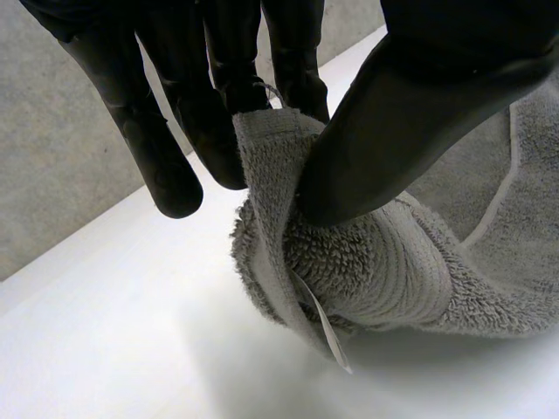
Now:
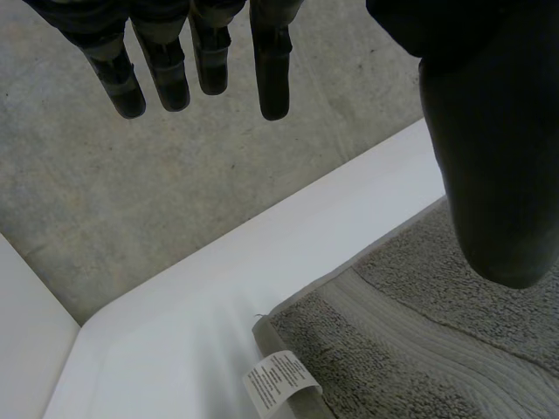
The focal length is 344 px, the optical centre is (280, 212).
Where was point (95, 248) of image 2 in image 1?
out of view
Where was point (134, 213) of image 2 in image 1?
[12, 200]
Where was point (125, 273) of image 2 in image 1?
[13, 254]
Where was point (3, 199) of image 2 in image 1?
out of view
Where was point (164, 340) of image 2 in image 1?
[48, 306]
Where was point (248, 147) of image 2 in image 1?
[118, 132]
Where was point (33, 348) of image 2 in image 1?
out of view
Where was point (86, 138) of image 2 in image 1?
out of view
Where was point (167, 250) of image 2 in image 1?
[52, 230]
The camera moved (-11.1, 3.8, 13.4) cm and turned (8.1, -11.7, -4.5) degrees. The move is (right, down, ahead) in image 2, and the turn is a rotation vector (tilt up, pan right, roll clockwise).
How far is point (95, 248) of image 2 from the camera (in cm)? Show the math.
Match in image 1: out of view, so can't triangulate
Estimated depth ≈ 56.1 cm
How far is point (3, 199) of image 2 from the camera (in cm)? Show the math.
Match in image 1: out of view, so can't triangulate
Estimated depth ≈ 50.6 cm
